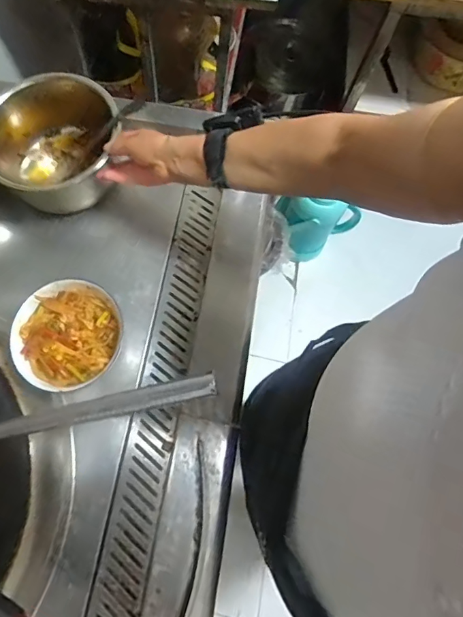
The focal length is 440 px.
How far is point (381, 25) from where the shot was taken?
110.4cm

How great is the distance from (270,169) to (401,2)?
25.76 inches

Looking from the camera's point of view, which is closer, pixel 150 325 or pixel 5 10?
pixel 150 325

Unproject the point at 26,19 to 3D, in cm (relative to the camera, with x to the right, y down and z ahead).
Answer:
(-39.5, -55.6, 72.2)

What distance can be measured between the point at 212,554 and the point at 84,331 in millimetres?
270

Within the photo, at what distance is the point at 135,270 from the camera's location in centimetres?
62.6

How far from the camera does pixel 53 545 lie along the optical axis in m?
0.53

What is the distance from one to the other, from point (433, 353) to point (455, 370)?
17 mm

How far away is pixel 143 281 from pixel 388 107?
35.00 inches

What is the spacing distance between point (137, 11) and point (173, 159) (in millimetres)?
361

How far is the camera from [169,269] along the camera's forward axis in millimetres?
626

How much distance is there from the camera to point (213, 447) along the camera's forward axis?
1.752ft

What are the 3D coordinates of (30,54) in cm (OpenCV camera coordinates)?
(-41.4, -52.5, 78.8)

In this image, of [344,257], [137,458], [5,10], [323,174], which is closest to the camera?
[323,174]

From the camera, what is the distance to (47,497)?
53.0 centimetres

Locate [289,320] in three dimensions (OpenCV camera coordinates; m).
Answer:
(0.162, 0.024, 1.359)

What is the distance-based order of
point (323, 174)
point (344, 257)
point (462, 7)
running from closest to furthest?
point (323, 174), point (462, 7), point (344, 257)

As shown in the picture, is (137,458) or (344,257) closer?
(137,458)

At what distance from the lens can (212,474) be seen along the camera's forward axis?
1.724 ft

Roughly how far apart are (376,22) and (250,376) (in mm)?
1009

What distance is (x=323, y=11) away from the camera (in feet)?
3.79

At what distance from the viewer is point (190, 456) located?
52.9 centimetres

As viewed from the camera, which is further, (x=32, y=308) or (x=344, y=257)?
(x=344, y=257)
